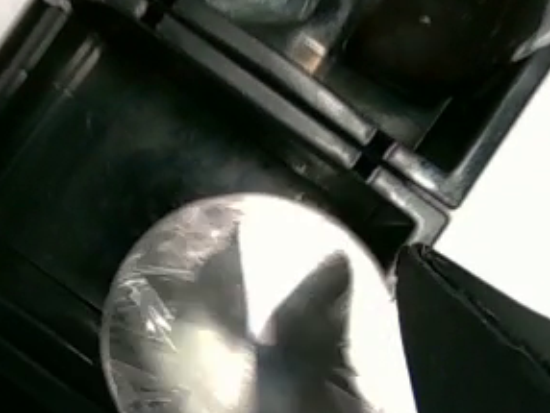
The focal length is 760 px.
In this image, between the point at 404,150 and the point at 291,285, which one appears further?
the point at 404,150

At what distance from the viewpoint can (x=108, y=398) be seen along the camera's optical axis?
0.251 m

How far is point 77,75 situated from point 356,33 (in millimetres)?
123

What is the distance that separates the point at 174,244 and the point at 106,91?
17.0cm

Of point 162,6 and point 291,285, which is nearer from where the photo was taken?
point 291,285

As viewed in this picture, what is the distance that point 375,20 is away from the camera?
11.02 inches

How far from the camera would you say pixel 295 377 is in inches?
6.98

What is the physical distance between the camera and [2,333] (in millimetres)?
250

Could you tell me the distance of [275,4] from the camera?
302 millimetres

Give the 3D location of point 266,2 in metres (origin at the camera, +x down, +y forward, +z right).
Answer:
(-0.082, 0.298, -0.004)

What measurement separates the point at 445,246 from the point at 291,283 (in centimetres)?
17.7

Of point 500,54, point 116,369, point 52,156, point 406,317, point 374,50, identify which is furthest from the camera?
point 52,156

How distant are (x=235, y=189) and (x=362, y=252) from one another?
157 millimetres

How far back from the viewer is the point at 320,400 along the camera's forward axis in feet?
0.582

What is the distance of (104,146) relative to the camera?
32.8 cm

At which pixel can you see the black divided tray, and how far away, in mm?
(245, 85), 256 mm

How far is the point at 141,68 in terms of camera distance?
0.324 meters

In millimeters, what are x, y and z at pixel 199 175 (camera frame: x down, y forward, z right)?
(-14, 330, -34)
